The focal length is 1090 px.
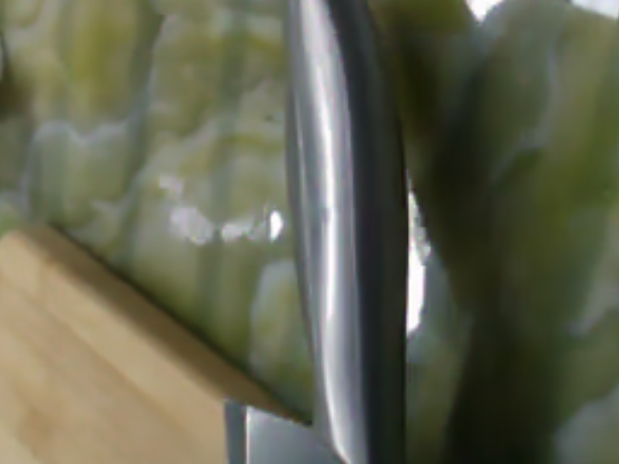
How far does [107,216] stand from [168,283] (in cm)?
3.4

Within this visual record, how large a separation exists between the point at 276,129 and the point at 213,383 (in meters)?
0.08

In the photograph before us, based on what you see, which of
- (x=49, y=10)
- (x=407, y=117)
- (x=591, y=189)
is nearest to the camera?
(x=591, y=189)

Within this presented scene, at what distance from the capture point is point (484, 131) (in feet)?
0.84

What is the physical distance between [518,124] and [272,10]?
3.28 inches

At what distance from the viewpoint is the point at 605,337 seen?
0.24 m

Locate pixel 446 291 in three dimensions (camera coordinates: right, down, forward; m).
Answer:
(0.034, 0.015, 0.274)

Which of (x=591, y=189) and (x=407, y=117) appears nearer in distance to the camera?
(x=591, y=189)

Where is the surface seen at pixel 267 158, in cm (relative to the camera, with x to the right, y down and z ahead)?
(-1.2, -2.1, 30.9)

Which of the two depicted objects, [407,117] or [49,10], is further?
[49,10]

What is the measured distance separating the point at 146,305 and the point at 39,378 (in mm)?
57

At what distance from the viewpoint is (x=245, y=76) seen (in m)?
0.31

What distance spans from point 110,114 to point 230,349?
8.6cm

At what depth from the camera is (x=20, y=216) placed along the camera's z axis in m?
0.41

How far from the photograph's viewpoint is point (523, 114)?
246mm

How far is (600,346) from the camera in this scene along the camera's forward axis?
0.802ft

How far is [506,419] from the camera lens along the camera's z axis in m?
0.27

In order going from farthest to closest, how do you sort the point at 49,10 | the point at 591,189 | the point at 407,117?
the point at 49,10 → the point at 407,117 → the point at 591,189

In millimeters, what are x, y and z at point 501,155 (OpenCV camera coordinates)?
(45, -18, 253)

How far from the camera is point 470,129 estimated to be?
0.845ft

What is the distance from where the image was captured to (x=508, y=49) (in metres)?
0.24

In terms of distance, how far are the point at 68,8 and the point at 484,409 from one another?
190 mm
